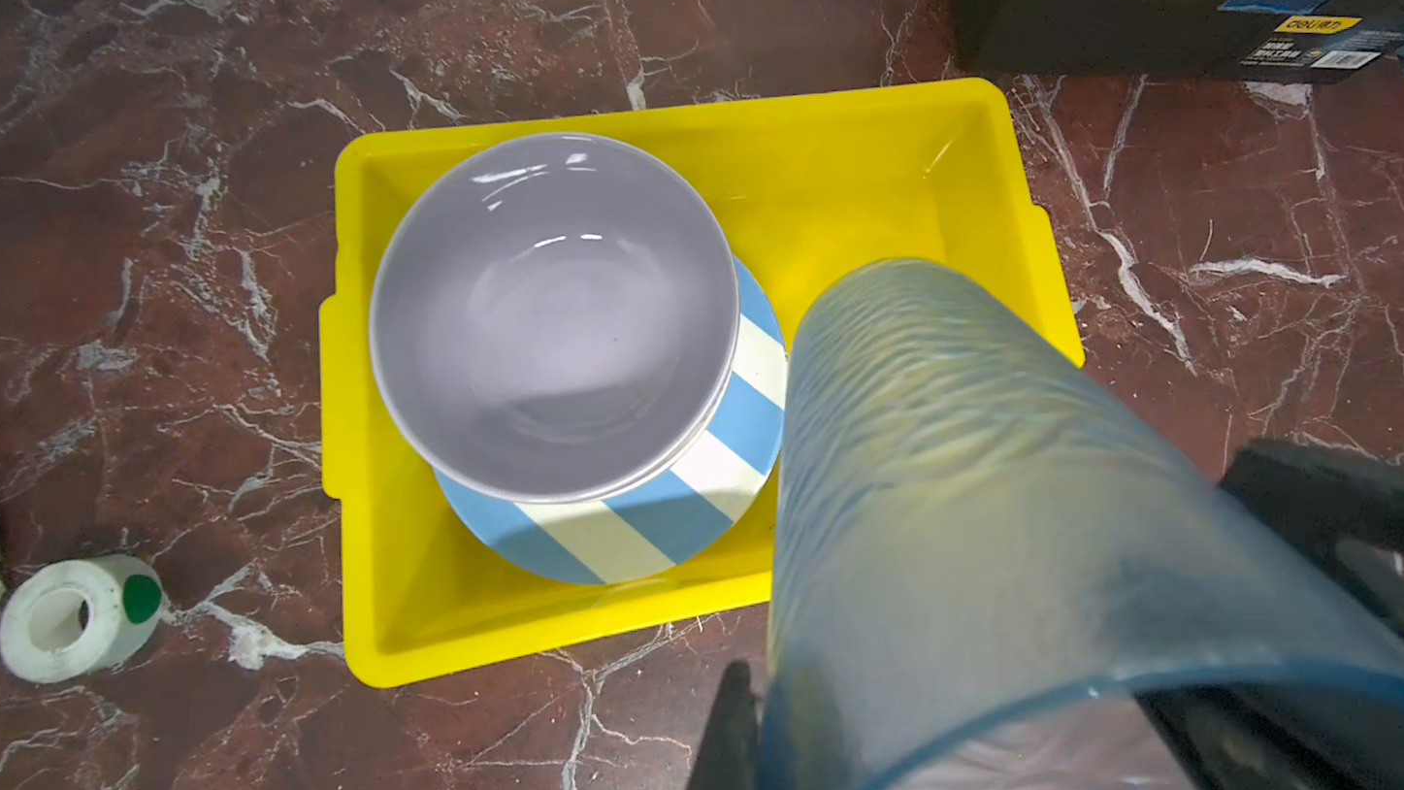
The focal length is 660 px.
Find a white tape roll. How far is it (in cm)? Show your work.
Location: (81, 611)
Endpoints: (63, 562), (95, 670)
Span in pixels = √((95 − 63)² + (670 − 562)²) = 113 px
Actual span ≈ 5.4 cm
Distance = focal length × actual span / span in pixels = 660 × 5.4 / 113 = 31.5 cm
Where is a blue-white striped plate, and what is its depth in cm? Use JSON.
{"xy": [593, 543], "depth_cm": 35.6}
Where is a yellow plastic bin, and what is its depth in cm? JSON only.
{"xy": [838, 182], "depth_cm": 44.3}
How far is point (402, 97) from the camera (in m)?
0.44
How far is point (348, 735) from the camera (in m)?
0.36
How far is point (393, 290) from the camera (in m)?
0.28
